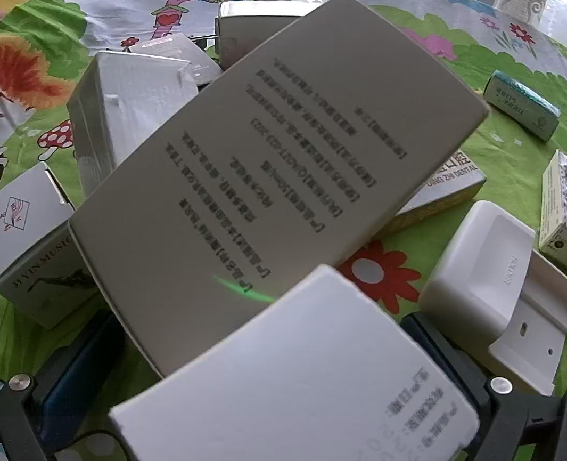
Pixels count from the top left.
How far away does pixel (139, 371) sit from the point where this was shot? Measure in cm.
That's 10 cm.

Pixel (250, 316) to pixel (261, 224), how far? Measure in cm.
Roughly 2 cm.

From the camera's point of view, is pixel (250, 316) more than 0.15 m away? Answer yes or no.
No

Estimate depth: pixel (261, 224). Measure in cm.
Estimated at 7 cm.

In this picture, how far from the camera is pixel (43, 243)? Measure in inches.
Looks like 3 in.

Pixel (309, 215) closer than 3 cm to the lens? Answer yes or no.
No

